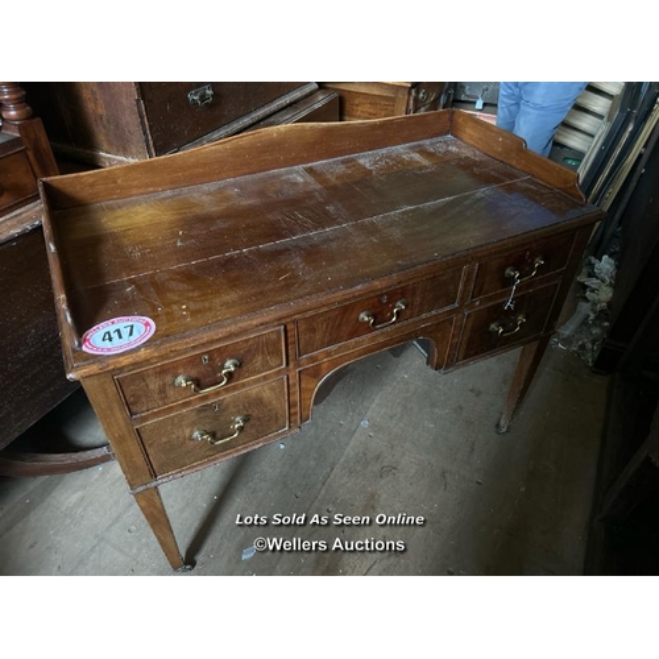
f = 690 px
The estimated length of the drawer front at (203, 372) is 0.27 m.
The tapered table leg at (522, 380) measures 0.05 m across.
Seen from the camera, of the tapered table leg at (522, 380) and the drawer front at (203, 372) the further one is the tapered table leg.
